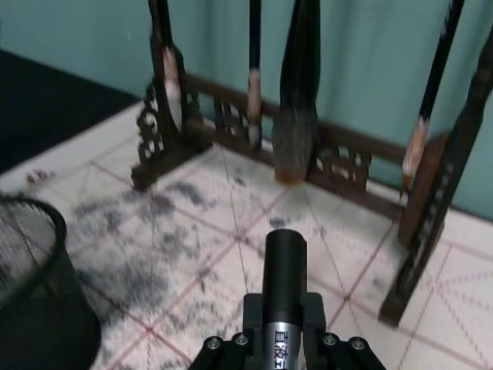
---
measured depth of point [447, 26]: 19cm
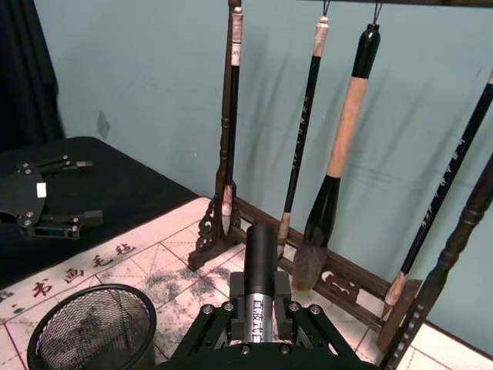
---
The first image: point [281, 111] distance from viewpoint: 26cm
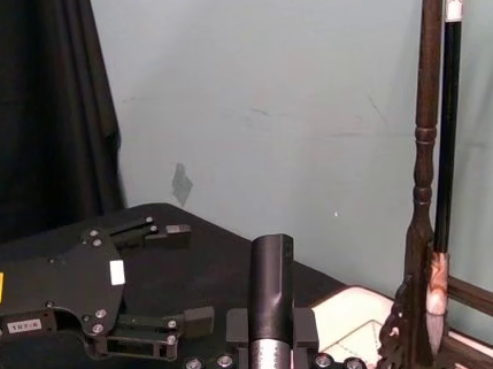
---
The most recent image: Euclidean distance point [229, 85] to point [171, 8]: 16cm
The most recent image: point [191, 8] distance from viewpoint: 61cm
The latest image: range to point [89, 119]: 85cm
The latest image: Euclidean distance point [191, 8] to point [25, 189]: 49cm
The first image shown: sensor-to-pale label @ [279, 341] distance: 15cm
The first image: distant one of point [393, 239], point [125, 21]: Point [125, 21]
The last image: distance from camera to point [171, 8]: 65cm
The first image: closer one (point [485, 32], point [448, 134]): Point [448, 134]
